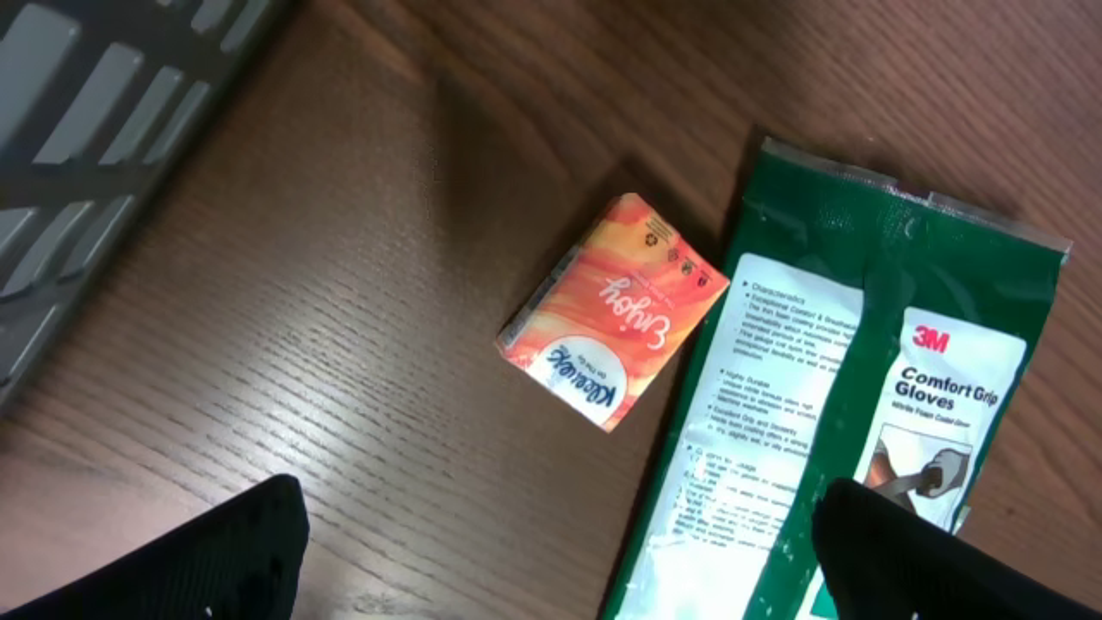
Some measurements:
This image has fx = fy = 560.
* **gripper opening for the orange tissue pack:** 7.4 centimeters
